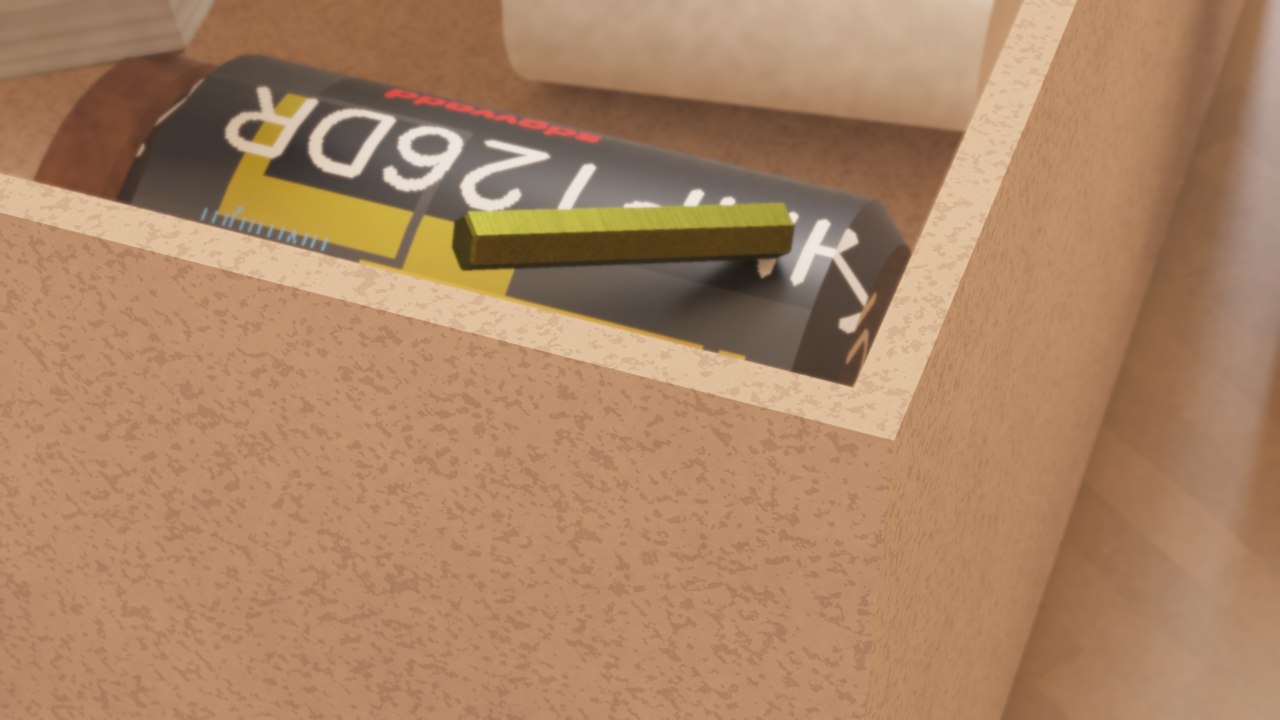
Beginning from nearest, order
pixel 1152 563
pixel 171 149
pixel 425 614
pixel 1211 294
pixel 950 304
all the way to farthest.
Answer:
pixel 950 304
pixel 425 614
pixel 171 149
pixel 1152 563
pixel 1211 294

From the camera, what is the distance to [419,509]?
0.31 metres

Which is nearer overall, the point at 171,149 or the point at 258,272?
the point at 258,272

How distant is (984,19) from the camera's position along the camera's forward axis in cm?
53.4

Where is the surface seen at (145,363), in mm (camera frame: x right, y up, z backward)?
(-54, 0, -307)

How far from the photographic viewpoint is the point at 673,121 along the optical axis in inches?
22.94

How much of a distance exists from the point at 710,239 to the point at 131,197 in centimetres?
9.5

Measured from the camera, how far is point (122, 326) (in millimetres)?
304

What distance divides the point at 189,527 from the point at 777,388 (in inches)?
3.14

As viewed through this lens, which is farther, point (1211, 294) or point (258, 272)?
point (1211, 294)

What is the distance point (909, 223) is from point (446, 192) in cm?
14.8

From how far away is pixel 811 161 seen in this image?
0.57m

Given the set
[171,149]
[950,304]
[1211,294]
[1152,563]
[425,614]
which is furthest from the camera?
[1211,294]

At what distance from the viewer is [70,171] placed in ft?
1.48

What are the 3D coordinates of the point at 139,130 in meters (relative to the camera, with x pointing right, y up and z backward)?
(-0.081, 0.037, -0.454)

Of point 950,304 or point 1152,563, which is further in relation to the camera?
point 1152,563

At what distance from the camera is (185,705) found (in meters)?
0.35

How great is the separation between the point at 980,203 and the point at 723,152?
275 millimetres

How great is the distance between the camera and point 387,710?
33.3 cm

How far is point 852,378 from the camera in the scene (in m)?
0.43

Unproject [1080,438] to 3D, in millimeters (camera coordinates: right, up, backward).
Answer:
(76, -14, -487)

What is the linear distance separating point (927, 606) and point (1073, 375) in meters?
0.12

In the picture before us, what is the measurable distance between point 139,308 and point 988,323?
0.10 metres
